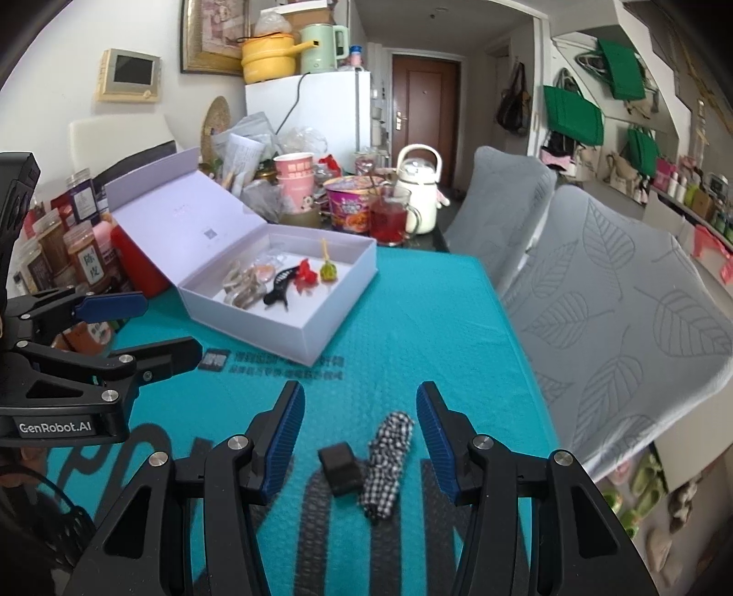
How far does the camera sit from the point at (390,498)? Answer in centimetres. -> 18.6 centimetres
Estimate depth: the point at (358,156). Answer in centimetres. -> 80.4 centimetres
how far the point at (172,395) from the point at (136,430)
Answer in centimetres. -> 6.6 centimetres
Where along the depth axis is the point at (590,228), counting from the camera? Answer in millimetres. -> 345 millimetres
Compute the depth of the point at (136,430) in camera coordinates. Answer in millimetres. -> 228 millimetres
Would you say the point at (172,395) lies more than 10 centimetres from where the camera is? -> Yep
